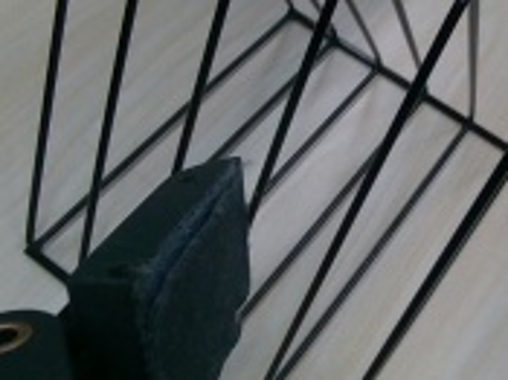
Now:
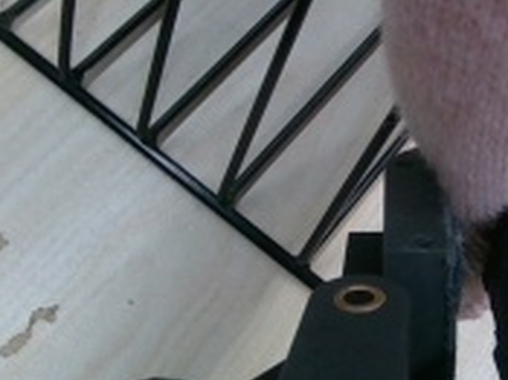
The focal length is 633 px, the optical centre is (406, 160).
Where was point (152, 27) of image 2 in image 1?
hidden
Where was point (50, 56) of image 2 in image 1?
[69, 269]
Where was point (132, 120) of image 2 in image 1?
hidden
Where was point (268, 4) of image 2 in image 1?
hidden
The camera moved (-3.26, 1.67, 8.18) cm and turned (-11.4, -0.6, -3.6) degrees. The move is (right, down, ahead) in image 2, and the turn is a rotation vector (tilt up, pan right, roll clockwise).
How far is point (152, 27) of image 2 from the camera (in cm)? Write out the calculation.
In image 1: hidden, so can't triangulate
Estimated depth ≈ 21.7 cm
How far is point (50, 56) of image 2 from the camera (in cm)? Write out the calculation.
In image 1: (69, 269)
Lens distortion: small
Corrected for the turn = (69, 269) rotated by (11.4, 0.6, 3.6) degrees = (79, 121)
Disparity in y = 121 − 56 = 65 px
Pixels from centre = 121 − 160 = -39 px
Depth = (focal length × move down − pixels from centre × move ahead) ÷ disparity = (633 × 1.67 − (-39) × 8.18) ÷ 65 = (1057.11 − (-319.02)) ÷ 65 = 1376.13 ÷ 65 = 21.2 cm
